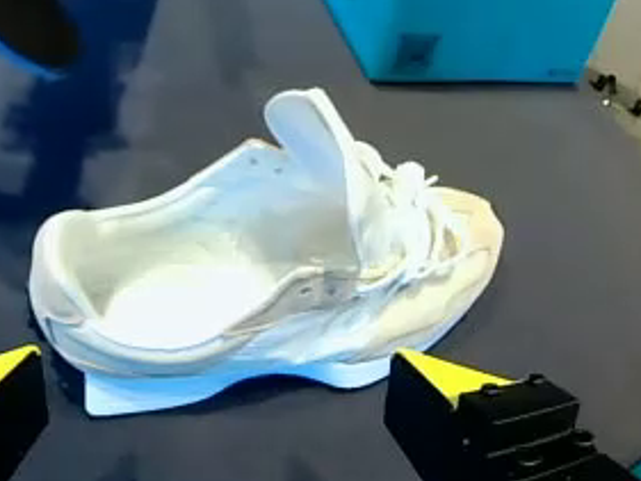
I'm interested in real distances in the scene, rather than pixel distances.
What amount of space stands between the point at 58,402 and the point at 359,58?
0.411 meters

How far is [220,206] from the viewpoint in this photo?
0.245m

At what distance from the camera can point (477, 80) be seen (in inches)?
19.19

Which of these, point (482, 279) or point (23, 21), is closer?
point (23, 21)

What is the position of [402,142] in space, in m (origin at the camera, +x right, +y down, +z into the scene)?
(0.074, -0.084, 0.414)

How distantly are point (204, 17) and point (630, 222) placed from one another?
1.667 ft

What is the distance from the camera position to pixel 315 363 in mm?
258

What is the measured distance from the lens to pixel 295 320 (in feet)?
0.691

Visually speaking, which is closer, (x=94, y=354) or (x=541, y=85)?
(x=94, y=354)

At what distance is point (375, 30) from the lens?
0.423 meters

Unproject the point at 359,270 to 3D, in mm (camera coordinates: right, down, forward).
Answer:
(17, 13, 208)

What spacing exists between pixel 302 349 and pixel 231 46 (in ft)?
1.109

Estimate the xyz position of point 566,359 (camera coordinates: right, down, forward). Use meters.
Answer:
(0.191, 0.093, 0.325)

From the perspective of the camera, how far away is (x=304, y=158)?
213 millimetres

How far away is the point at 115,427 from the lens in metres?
0.246

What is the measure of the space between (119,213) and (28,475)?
0.545 ft

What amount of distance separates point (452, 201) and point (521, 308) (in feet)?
0.371

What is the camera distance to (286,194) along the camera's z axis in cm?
23.7

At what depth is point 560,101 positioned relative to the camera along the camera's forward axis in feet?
1.669

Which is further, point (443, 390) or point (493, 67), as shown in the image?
point (493, 67)

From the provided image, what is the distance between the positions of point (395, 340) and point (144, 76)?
12.80 inches

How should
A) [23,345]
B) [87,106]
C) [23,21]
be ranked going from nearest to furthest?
[23,21], [23,345], [87,106]

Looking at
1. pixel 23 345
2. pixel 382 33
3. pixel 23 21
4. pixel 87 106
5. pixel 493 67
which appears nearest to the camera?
pixel 23 21
